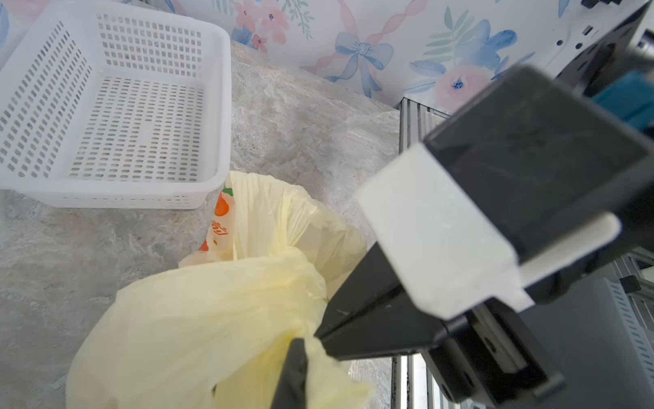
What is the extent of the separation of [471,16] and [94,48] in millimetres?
732

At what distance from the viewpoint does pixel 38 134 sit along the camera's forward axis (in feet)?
1.067

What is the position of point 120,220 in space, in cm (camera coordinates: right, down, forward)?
(-28.8, 2.1, 35.9)

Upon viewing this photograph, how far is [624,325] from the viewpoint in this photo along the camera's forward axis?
56.9cm

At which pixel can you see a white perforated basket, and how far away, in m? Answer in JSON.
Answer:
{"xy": [91, 116], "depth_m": 0.409}

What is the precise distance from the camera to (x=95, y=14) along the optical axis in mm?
406

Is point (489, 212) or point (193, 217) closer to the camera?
point (489, 212)

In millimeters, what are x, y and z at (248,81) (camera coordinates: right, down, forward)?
(-174, -251, 577)

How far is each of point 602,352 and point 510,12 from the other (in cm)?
61.7

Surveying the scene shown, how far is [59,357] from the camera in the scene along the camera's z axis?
0.900 ft

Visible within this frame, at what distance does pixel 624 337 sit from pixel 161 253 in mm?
809

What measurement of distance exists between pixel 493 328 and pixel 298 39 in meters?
0.711

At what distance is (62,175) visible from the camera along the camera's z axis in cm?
35.2

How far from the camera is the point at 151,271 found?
0.343 meters

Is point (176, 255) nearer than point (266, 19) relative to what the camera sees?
Yes

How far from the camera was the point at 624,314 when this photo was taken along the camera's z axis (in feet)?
1.914

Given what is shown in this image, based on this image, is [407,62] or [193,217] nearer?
[193,217]

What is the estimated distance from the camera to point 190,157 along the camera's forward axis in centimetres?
43.5
